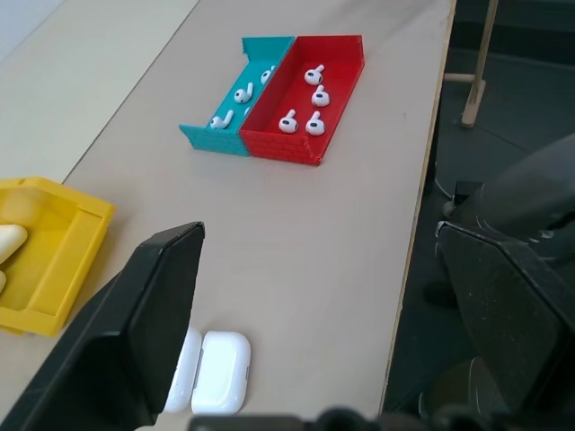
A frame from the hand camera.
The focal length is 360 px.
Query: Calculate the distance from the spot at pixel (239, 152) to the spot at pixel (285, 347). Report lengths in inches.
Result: 7.4 inches
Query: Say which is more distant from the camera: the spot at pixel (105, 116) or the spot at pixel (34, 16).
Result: the spot at pixel (34, 16)
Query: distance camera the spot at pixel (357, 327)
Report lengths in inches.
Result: 9.1 inches
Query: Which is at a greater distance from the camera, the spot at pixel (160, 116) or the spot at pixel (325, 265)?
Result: the spot at pixel (160, 116)
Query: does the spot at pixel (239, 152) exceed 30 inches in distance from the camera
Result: no
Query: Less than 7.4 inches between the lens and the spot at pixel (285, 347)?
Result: no
